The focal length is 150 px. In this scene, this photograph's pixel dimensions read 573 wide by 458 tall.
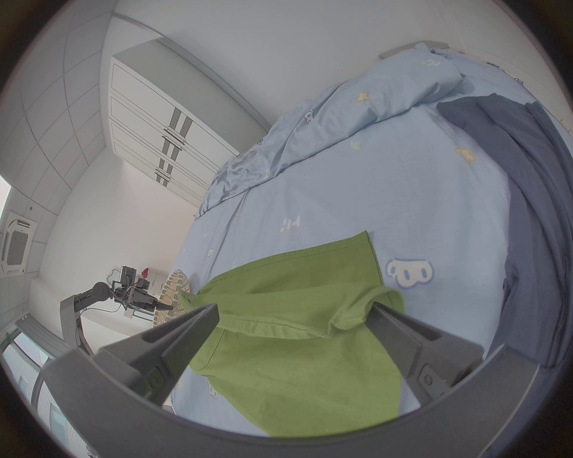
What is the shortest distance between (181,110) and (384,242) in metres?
1.46

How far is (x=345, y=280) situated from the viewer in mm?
182

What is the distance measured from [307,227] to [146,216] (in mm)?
3216

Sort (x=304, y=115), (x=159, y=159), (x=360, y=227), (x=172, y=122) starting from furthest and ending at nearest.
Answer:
1. (x=159, y=159)
2. (x=172, y=122)
3. (x=304, y=115)
4. (x=360, y=227)

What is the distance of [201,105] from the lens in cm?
92.7

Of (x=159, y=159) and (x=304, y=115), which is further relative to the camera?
(x=159, y=159)

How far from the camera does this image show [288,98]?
1098mm

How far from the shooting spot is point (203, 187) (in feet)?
5.73

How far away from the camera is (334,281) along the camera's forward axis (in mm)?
191

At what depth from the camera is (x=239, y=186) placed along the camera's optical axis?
2.187 ft

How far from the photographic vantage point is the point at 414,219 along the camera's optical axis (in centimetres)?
15.9

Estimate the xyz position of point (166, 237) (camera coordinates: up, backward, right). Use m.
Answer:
(-0.153, -2.521, -2.291)

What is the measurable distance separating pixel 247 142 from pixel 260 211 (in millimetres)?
1084

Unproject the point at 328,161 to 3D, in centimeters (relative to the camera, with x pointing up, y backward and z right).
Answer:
(16.1, -34.3, 10.1)

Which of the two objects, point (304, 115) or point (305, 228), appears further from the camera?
point (304, 115)

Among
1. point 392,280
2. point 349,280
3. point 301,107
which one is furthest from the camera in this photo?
point 301,107

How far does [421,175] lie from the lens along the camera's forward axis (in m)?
0.17

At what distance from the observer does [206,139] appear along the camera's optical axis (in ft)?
3.54

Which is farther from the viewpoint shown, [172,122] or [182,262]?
[172,122]

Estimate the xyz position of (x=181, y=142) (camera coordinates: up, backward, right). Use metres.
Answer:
(0.794, -1.129, -0.951)

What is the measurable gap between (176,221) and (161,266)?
1.22 metres

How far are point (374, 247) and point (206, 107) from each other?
4.838ft

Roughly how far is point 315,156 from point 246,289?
37.3cm
